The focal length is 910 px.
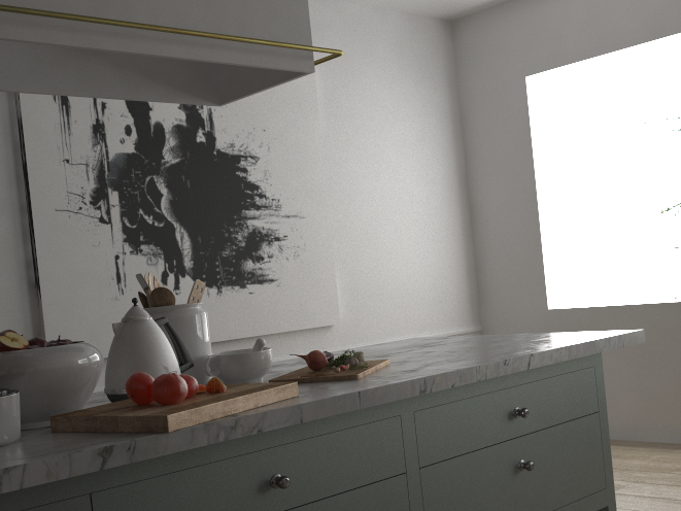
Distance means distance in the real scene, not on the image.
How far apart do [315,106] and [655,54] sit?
6.08ft

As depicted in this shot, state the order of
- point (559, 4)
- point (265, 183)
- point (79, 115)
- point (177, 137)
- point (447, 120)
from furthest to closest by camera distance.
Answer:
point (447, 120) > point (559, 4) > point (265, 183) > point (177, 137) > point (79, 115)

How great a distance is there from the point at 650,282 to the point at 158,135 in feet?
9.11

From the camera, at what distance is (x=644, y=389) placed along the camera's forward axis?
4608 millimetres

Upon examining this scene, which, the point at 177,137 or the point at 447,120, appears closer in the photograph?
the point at 177,137

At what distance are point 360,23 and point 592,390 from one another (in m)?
2.79

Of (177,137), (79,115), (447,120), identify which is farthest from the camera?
(447,120)

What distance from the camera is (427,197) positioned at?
507 cm

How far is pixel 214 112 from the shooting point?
4059mm

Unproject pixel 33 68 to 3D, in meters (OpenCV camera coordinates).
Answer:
(-0.75, -0.46, 2.23)

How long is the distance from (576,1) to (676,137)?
34.4 inches

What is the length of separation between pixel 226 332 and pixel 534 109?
2.19m

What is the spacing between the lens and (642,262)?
5.03 meters

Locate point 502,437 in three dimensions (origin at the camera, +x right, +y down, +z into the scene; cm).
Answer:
(41, 46, 230)

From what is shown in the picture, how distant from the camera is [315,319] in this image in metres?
4.36

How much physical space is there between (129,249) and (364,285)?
1.40m

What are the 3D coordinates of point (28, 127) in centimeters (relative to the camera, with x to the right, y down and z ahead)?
(-118, -48, 343)

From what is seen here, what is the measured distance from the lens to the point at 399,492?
79.7 inches

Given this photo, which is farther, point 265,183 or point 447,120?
point 447,120

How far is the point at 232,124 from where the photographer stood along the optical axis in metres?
4.12

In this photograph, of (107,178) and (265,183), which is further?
(265,183)

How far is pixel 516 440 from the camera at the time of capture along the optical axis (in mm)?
2344

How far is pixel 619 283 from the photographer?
16.8ft
